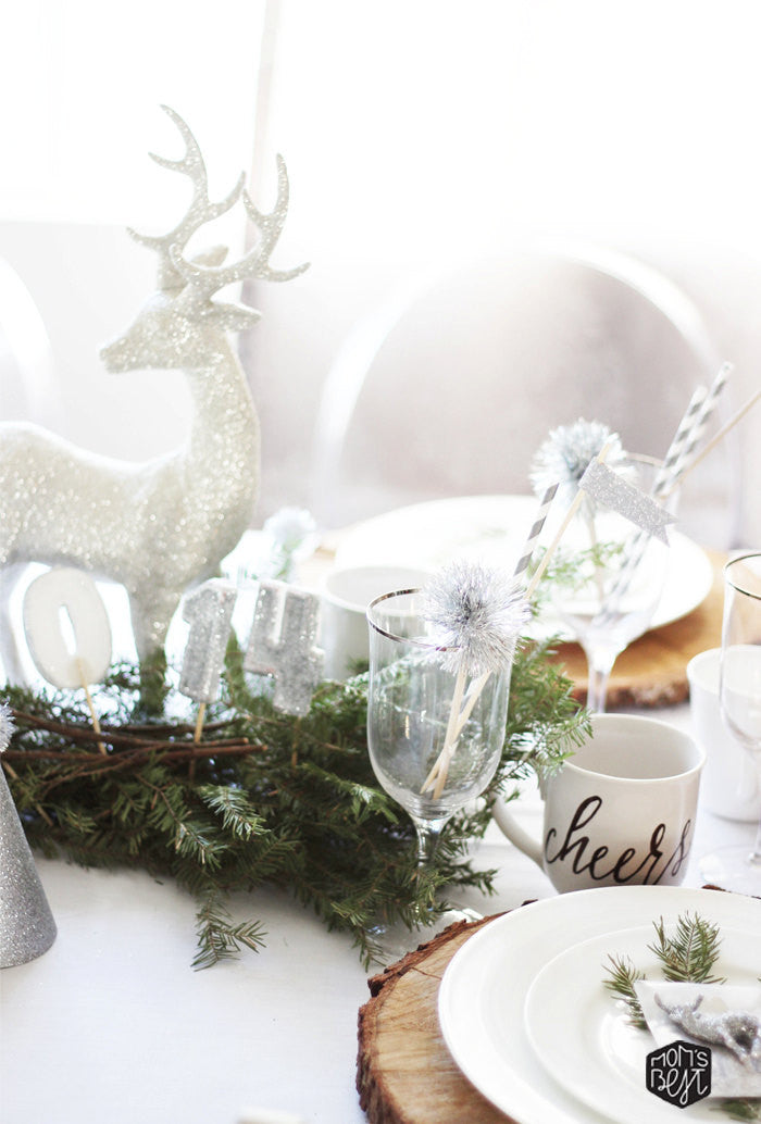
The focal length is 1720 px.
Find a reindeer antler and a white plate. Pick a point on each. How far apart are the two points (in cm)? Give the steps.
Reindeer antler: at (195, 209), depth ≈ 104.9 cm
White plate: at (498, 542), depth ≈ 134.6 cm
Offset in the image plane ≈ 28.8 cm
Depth offset = 134.6 − 104.9 = 29.7 cm
Straight-line distance = √(offset in the image plane² + depth offset²) = √(28.8² + 29.7²) = 41.4 cm
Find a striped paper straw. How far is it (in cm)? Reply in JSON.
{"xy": [666, 481], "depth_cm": 104.6}
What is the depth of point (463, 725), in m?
0.89
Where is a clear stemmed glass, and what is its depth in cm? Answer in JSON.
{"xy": [426, 721], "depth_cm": 90.0}
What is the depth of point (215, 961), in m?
0.91
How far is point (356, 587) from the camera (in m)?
1.12
